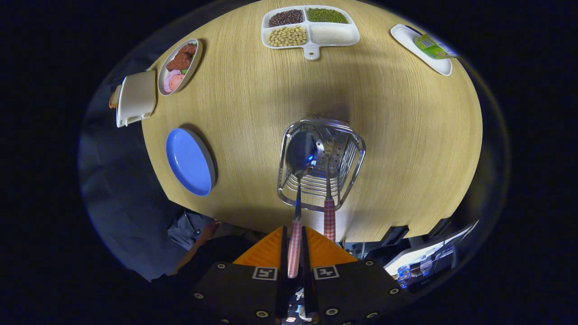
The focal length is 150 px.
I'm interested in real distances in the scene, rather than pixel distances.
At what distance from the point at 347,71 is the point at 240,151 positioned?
249mm

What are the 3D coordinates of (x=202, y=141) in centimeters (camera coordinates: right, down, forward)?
(-21.3, -7.3, 29.9)

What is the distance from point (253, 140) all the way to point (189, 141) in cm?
19.3

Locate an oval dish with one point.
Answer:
(179,67)

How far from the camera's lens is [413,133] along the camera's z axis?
0.559 ft

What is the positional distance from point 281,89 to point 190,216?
3.459ft

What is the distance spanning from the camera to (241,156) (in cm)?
28.6

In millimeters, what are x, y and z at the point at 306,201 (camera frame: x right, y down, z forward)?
(27, 77, 291)

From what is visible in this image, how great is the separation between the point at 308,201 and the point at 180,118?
1.332ft

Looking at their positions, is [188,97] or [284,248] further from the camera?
[188,97]

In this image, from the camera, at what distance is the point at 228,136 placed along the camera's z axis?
272 millimetres

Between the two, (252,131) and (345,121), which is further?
(252,131)

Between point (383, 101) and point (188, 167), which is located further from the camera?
point (188, 167)

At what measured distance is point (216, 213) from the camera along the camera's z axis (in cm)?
42.0

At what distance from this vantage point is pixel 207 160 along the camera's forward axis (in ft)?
0.949

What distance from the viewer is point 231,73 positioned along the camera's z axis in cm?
20.2

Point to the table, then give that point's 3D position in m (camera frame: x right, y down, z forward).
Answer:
(383, 135), at (0.138, -0.057, 0.191)

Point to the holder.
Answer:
[321, 162]

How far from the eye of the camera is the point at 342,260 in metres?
0.073

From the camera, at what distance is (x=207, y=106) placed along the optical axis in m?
0.251

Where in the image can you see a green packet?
(431, 46)
